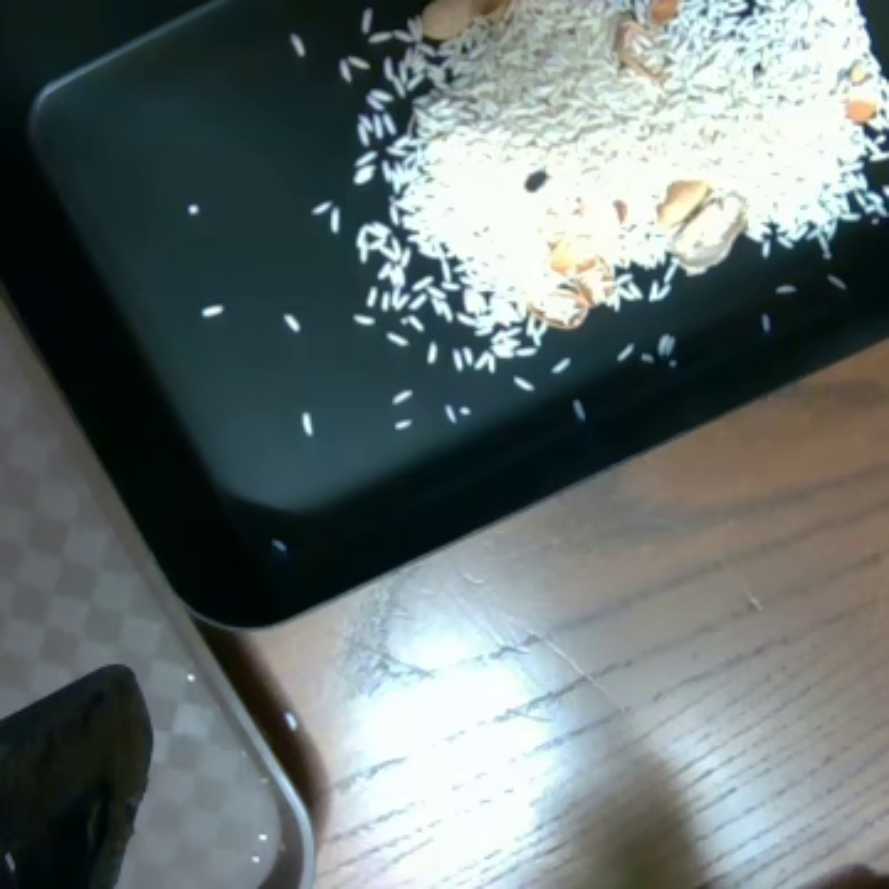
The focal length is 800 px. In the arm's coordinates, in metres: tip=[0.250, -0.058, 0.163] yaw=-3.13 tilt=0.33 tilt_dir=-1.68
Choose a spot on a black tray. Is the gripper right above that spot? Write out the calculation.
Black tray: pixel (146, 97)
Where the gripper would land: (508, 503)
Error right in the picture ~ -0.113 m
Error up in the picture ~ 0.124 m
Picture right, in the arm's axes = (cos(yaw), sin(yaw)) = (cos(-3.13), sin(-3.13)) = (-1.000, -0.012)
Picture up, in the arm's axes = (-sin(yaw), cos(yaw)) = (0.012, -1.000)
Move = error right * picture right + error up * picture up = -0.113 * (-1.000, -0.012) + 0.124 * (0.012, -1.000) = (0.114, -0.123) m
Target = tip + move = (0.250, -0.058) + (0.114, -0.123) = (0.364, -0.181) m
Length of the move = sqrt(0.114**2 + (-0.123)**2) = 0.168 m
Lined up (within 0.02 m)? 0.168 >= 0.02, so no
